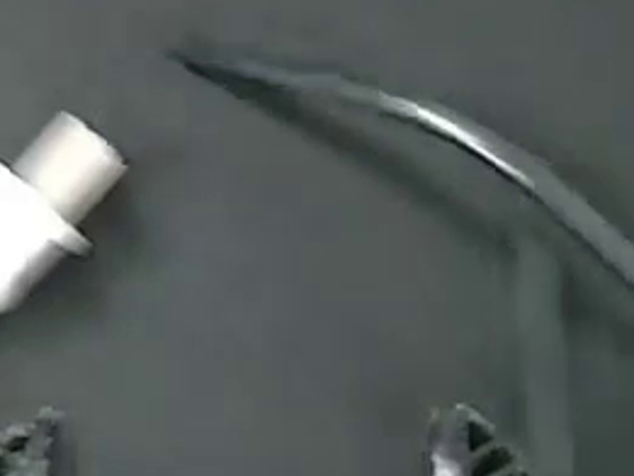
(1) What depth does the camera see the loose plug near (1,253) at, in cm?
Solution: 19.2
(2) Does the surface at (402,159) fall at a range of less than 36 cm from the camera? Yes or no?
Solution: yes
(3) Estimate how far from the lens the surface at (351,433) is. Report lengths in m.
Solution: 0.197
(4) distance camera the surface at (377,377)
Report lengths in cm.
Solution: 20.0
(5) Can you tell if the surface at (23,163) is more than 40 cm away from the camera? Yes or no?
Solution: no
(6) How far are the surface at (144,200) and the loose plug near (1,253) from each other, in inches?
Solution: 1.2
